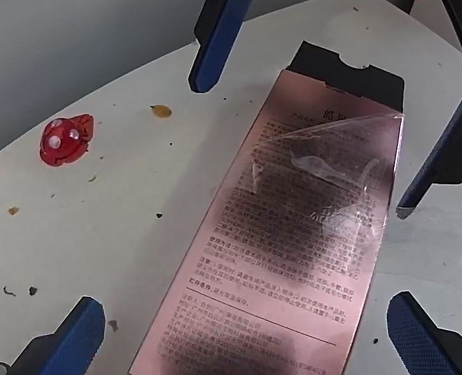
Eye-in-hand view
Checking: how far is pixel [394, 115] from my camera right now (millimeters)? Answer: The camera is 140 millimeters from pixel [394, 115].
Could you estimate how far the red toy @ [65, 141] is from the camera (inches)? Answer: 6.5 inches.
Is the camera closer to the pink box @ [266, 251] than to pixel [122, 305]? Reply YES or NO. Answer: YES.
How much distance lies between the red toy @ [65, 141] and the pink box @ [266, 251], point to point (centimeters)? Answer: Just about 12.2 centimeters.
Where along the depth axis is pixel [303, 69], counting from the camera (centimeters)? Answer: 15.0 centimeters from the camera.
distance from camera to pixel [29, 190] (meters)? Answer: 0.153 meters from the camera.
